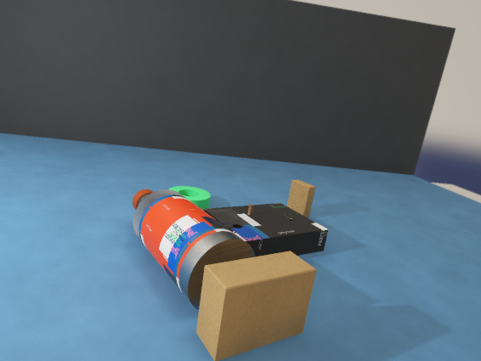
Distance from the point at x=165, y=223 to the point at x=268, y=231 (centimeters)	12.9
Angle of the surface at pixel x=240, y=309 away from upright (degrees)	0
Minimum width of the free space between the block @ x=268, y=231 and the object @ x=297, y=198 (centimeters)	4.9
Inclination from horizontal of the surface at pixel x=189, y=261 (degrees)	63
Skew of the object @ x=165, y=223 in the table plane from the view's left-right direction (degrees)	54
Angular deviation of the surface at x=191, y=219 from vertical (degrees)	75
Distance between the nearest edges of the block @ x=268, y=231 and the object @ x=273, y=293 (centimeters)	7.2
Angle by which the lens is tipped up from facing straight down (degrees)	75
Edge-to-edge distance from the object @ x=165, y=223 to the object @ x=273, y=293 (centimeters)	1.4
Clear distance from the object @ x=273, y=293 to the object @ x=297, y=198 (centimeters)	24.2
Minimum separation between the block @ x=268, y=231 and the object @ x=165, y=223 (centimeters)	2.7
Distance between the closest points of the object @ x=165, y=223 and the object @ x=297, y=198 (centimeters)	20.6
